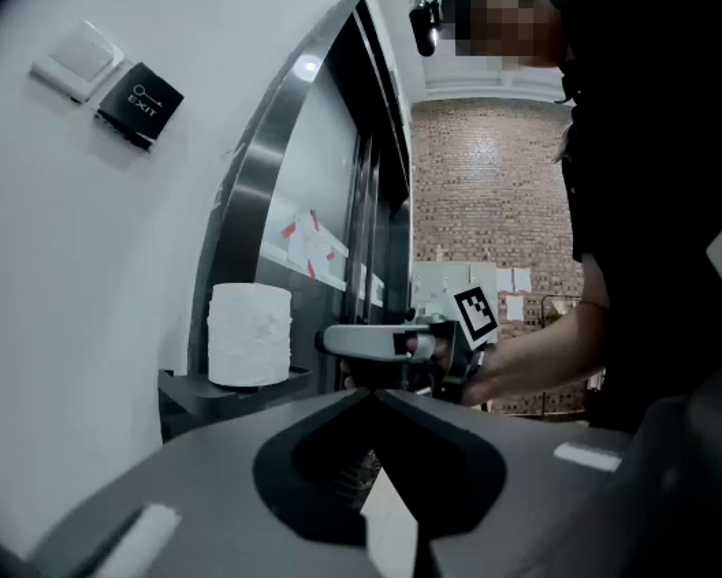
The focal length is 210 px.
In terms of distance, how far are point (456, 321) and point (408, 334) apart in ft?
0.177

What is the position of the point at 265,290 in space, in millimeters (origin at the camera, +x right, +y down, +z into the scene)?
(-99, 1, 205)

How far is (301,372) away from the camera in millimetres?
270

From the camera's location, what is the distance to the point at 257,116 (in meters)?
0.275

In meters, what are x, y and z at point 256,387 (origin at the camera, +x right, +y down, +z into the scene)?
(-0.105, 0.097, 0.183)

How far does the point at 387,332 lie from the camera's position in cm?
16.3

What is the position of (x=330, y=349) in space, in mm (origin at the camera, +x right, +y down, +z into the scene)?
(-25, 49, 163)

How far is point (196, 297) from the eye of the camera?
223 mm

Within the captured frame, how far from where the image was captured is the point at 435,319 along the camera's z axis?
190mm

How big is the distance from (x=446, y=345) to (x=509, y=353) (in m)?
0.096

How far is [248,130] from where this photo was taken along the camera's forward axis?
27.1 centimetres

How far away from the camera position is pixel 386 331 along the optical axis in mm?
163

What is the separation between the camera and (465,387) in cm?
19.5

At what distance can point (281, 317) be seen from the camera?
0.709ft
